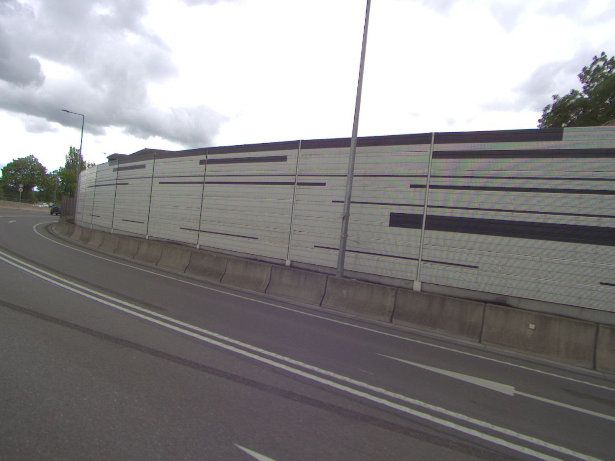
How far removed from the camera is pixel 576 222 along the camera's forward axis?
887 cm

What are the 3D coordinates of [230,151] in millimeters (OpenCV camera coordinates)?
(-3082, -3060, 15261)

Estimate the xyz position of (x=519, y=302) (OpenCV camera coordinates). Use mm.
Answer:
(5222, 1701, 9355)

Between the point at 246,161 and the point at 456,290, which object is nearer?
the point at 456,290

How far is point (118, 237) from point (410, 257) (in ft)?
46.1

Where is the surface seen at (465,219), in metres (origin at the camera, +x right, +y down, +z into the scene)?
(4.15, -0.28, 10.02)

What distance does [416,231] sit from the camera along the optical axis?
10.7 metres

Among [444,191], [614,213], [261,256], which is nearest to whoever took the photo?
[614,213]

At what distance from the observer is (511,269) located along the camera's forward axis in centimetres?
946

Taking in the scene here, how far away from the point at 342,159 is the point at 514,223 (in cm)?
522

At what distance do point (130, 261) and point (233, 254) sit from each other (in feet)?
14.7

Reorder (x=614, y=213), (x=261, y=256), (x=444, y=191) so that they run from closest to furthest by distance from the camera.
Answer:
1. (x=614, y=213)
2. (x=444, y=191)
3. (x=261, y=256)

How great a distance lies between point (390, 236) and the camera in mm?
11071

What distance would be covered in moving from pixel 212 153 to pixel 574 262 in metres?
12.9

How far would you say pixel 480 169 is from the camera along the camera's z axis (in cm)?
994

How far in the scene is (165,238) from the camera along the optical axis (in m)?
17.8

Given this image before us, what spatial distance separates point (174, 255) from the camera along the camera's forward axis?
48.4ft

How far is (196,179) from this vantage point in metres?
16.5

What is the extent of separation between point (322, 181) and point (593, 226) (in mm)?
7240

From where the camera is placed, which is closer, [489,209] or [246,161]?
[489,209]

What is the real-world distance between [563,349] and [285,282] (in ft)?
22.9

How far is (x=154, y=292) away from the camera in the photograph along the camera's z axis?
891cm

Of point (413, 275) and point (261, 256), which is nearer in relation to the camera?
point (413, 275)
